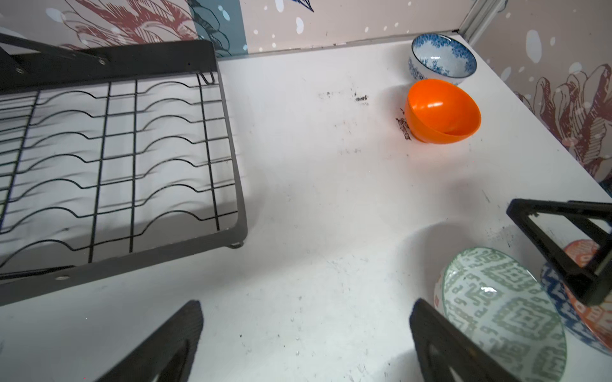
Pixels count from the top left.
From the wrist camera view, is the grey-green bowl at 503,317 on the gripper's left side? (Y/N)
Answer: N
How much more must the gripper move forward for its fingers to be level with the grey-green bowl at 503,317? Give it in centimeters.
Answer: 8.9
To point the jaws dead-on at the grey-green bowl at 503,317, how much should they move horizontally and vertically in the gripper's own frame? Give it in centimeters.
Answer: right by 22.2; down by 14.2
